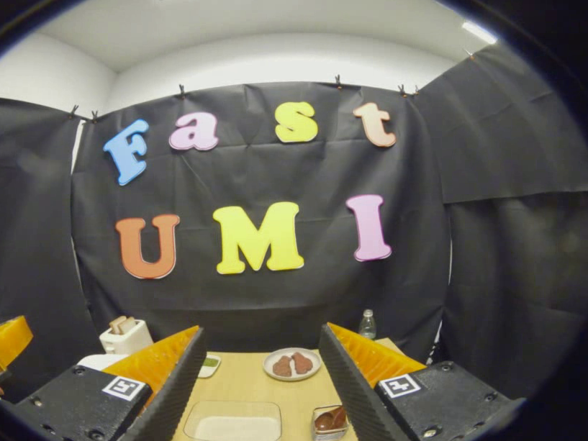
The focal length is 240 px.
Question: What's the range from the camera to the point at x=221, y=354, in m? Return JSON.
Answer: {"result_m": 0.738}

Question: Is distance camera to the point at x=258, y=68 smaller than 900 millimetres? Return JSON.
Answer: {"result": false}

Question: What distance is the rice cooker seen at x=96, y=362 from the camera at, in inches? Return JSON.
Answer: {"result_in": 13.1}

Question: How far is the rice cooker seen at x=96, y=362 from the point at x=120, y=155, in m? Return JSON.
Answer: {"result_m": 1.012}

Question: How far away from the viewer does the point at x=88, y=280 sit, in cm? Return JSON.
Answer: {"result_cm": 74.7}

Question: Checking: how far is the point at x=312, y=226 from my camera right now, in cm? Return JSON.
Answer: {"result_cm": 97.8}

